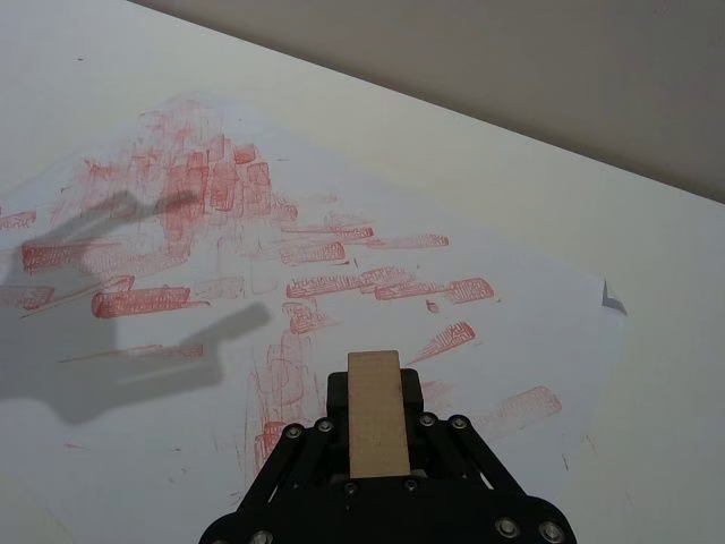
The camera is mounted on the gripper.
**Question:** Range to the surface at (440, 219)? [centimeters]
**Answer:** It's about 23.7 centimeters away.

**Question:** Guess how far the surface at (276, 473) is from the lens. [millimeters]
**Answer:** Somewhere near 124 millimeters.

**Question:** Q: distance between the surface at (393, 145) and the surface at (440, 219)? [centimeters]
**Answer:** ~6.3 centimeters

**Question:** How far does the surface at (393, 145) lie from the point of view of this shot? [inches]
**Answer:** I'd say 10.7 inches.

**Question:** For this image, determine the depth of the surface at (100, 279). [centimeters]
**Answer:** Roughly 20.3 centimeters from the viewpoint.

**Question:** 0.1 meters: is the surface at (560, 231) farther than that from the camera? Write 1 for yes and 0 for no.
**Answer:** 1

